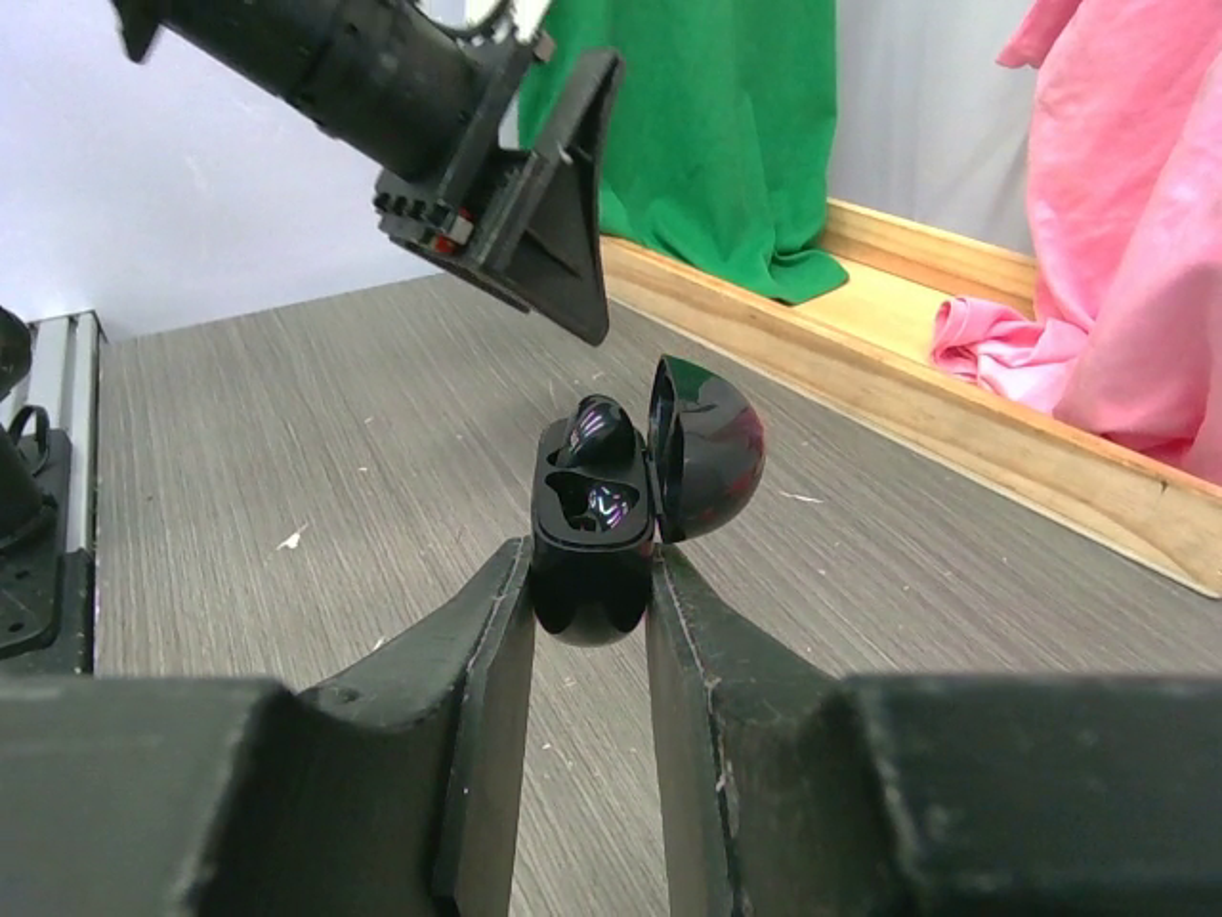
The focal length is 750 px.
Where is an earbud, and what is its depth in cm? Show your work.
Location: (600, 438)
Opposite edges: (566, 431), (634, 431)
Span in the image = 634 − 566 = 68 px
Actual span ≈ 1.3 cm
Depth = focal length × actual span / span in the image = 750 × 1.3 / 68 = 14.3 cm
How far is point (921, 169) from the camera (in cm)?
71.2
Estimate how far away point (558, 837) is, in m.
0.283
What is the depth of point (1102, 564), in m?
0.394
